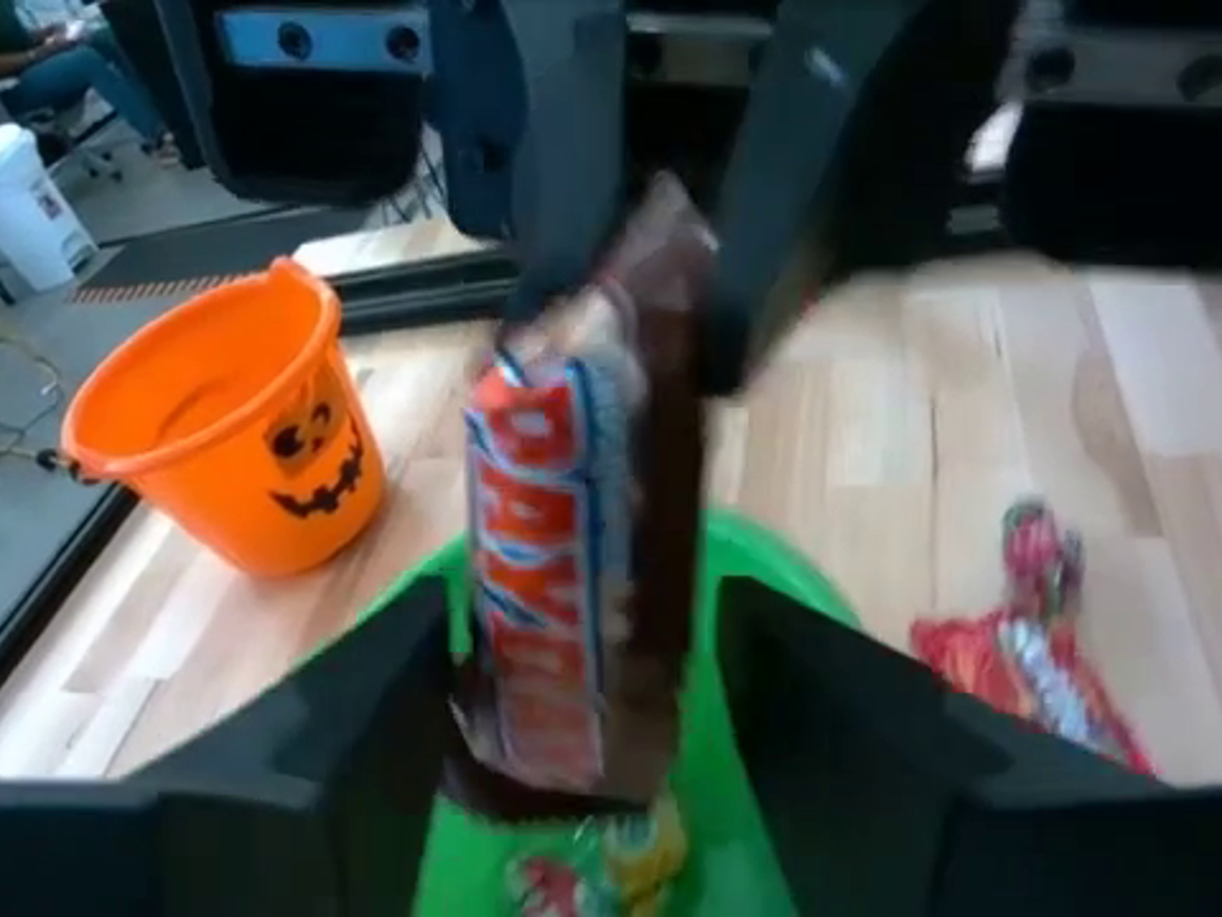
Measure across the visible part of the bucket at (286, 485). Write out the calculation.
Real size ≈ 17.9 cm
Opposite edges: (171, 313), (298, 568)
Apparent size = sqrt((298 - 171)^2 + (568 - 313)^2) = 285 px
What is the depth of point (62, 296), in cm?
361.9
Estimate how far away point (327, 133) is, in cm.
15.8
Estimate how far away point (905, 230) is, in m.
0.126
